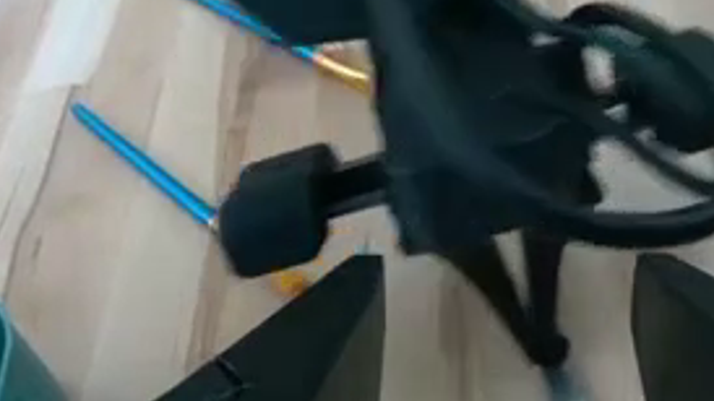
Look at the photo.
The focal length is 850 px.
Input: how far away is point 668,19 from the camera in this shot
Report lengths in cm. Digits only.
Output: 40.6
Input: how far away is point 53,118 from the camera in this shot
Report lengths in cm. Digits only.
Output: 47.4
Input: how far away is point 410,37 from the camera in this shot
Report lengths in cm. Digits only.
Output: 18.9
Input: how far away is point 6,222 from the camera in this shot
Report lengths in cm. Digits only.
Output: 43.8
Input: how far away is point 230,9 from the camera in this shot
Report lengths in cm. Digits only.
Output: 48.2
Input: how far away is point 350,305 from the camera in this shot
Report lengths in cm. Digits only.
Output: 8.9
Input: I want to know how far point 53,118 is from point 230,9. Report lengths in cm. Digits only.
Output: 11.3
